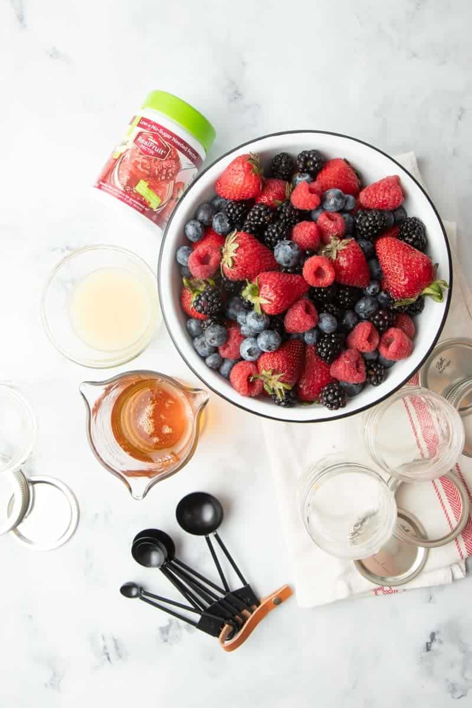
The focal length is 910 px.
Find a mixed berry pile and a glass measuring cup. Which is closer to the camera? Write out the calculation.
Mixed berry pile: at (304, 279), depth ≈ 74.3 cm
Glass measuring cup: at (143, 425), depth ≈ 90.0 cm
Comparison: 74.3 < 90.0
Answer: mixed berry pile
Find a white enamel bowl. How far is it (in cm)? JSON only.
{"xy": [369, 173], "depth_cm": 78.2}
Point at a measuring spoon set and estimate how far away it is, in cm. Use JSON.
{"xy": [194, 585], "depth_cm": 89.7}
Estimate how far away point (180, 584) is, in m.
0.892
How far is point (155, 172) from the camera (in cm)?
83.5
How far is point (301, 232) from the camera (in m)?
0.743
